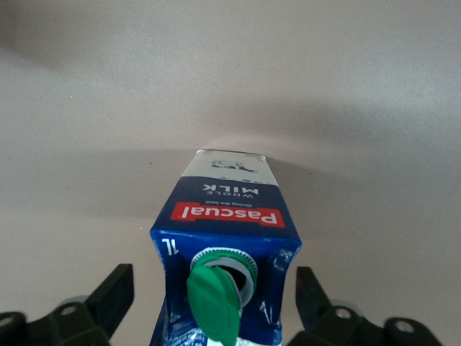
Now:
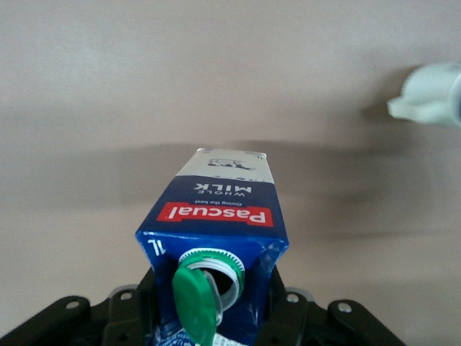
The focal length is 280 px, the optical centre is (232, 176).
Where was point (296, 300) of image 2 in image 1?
on the gripper
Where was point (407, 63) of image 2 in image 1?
out of view
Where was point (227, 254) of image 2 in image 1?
moved
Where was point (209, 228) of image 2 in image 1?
moved
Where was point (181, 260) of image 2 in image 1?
moved
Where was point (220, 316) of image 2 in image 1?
moved
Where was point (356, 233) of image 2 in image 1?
out of view
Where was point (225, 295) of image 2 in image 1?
moved
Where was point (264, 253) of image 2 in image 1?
moved
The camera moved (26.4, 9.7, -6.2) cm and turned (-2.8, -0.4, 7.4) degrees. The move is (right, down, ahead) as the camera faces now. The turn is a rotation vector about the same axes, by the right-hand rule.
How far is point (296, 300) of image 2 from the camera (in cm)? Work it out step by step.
In image 1: it moves with the camera, so can't triangulate
Estimated depth ≈ 11.3 cm
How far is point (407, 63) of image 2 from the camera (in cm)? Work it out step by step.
In image 1: out of view, so can't triangulate
Estimated depth ≈ 38.0 cm
